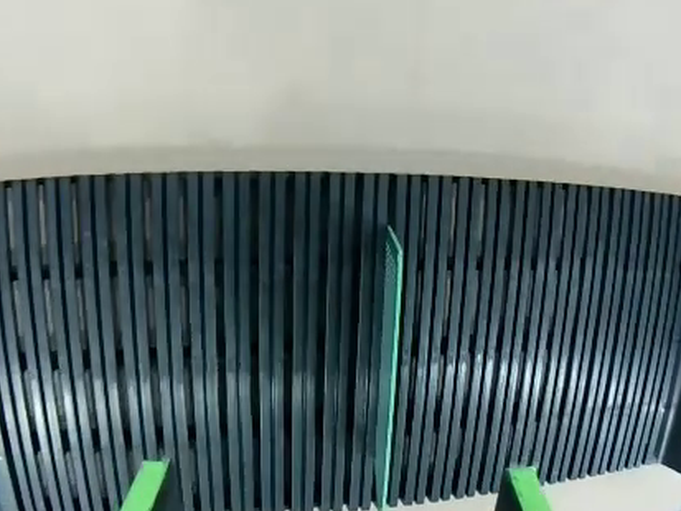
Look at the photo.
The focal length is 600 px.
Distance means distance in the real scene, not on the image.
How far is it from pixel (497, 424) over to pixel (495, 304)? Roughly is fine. 0.07 meters.
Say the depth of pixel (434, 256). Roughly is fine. 0.29 meters.
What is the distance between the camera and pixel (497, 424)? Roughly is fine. 0.31 meters.
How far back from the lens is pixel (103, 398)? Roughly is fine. 0.26 meters.
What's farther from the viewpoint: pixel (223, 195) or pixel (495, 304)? Pixel (495, 304).
